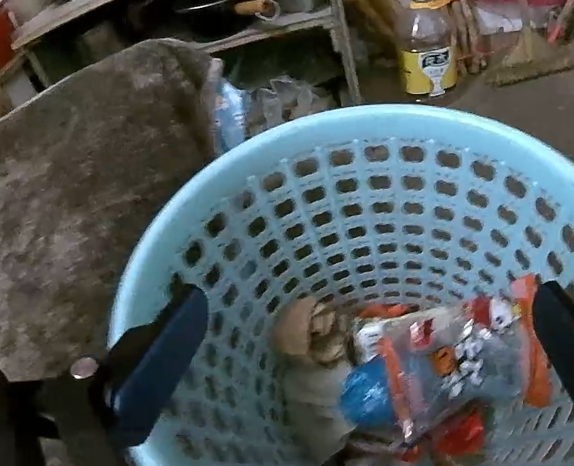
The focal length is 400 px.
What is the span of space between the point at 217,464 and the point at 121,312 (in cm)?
8.7

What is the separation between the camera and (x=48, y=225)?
0.881 ft

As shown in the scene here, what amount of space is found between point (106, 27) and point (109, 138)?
2.307 ft

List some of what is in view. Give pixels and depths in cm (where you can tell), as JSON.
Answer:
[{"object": "light blue basket", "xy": [212, 215], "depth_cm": 23.9}, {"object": "worn grey desk", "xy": [11, 234]}, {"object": "crumpled brown paper wad", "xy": [312, 332], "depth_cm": 30.1}]

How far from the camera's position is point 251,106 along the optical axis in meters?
0.93

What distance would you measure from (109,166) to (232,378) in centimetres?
17.9

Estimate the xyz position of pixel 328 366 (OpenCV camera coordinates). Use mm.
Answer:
(29, 105, 300)

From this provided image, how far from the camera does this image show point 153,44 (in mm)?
447

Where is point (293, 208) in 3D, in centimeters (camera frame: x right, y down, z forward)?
(0.4, -1.7, 27.6)

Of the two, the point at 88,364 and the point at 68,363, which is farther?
the point at 68,363

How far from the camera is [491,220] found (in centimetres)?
23.4

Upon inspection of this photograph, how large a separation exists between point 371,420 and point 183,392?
13.6cm

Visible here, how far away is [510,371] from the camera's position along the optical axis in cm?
19.7

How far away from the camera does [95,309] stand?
0.20 meters

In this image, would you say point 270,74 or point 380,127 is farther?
point 270,74

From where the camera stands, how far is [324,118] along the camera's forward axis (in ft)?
0.78

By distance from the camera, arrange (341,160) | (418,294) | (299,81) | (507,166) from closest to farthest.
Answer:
(507,166), (341,160), (418,294), (299,81)

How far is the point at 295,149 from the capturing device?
9.68 inches
